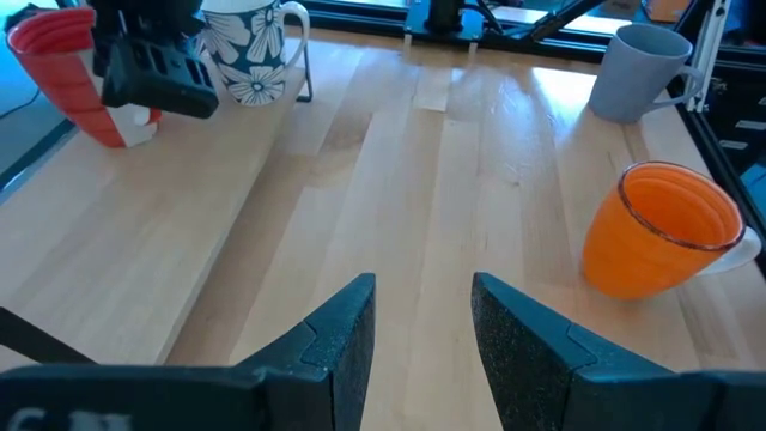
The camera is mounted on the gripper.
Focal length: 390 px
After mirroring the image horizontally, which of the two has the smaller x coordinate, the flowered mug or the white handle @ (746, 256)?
the white handle
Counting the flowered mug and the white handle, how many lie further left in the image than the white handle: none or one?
one
